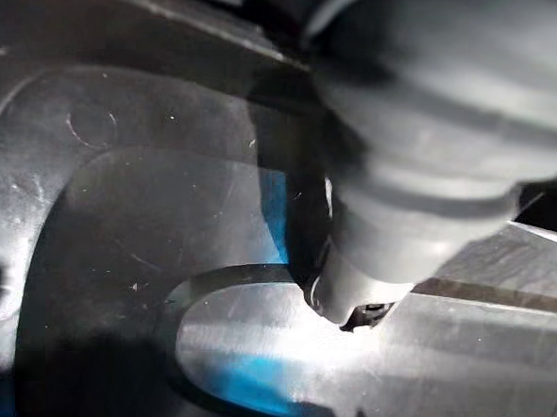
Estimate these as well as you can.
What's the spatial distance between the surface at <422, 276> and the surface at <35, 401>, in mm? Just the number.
133
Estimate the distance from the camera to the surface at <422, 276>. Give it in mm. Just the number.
62
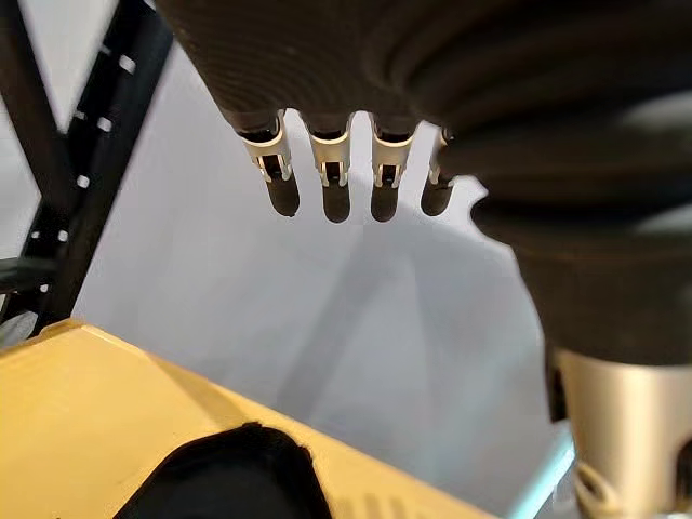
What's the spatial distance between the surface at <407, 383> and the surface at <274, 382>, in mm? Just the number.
267
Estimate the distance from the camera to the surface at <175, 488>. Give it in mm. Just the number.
203
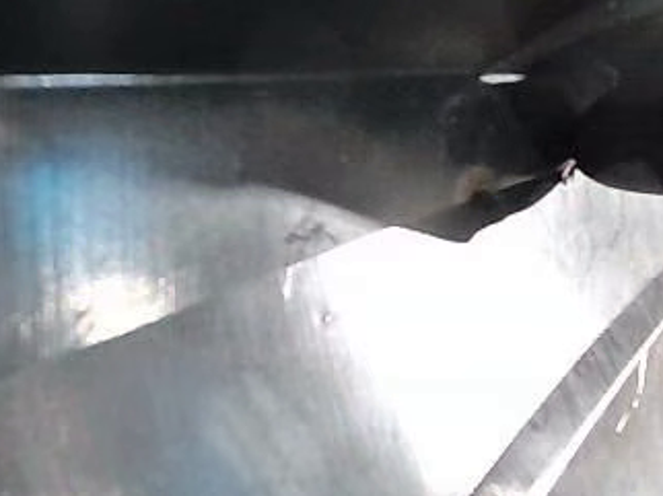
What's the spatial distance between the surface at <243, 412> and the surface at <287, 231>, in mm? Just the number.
23
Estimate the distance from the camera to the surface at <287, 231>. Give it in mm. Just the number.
81
